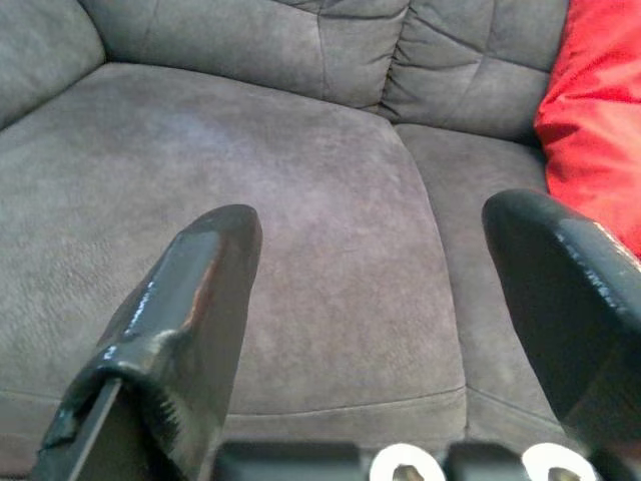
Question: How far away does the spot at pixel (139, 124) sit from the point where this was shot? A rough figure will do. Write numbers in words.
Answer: four hundred twenty-six millimetres

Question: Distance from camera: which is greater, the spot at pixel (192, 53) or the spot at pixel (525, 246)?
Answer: the spot at pixel (192, 53)

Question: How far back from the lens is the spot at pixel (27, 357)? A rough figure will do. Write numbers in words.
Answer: two hundred sixty-nine millimetres

